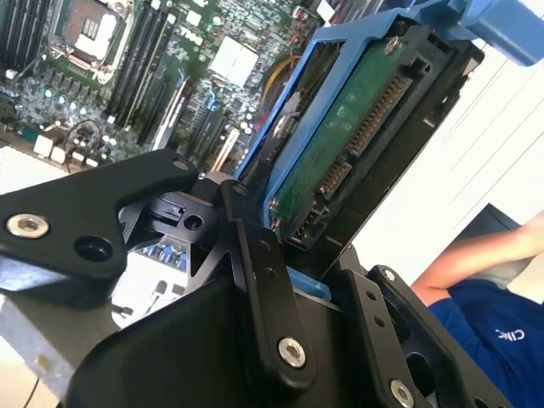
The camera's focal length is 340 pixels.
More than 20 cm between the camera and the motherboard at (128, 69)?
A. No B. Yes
B.
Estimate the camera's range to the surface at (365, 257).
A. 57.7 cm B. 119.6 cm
A.
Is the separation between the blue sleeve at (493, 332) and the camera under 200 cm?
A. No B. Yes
B.
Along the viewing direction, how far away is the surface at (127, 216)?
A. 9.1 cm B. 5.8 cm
A.
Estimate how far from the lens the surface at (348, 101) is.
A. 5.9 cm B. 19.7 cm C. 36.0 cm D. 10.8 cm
D.
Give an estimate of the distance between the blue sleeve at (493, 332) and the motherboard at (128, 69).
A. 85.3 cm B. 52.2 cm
A.
